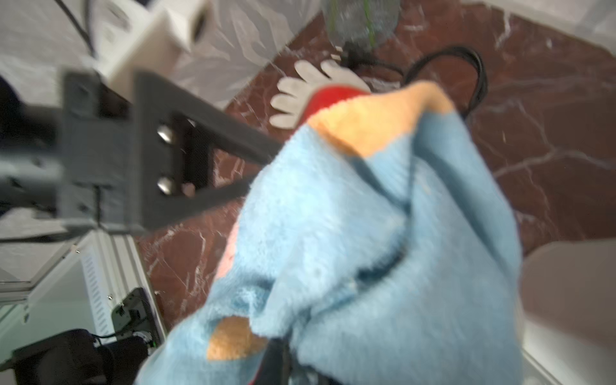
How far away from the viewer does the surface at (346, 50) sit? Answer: 347mm
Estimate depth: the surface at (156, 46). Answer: 128mm
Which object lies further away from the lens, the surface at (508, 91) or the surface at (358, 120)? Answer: the surface at (508, 91)
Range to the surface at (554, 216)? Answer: 242mm
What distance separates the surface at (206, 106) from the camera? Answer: 102mm
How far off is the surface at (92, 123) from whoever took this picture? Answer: 90mm
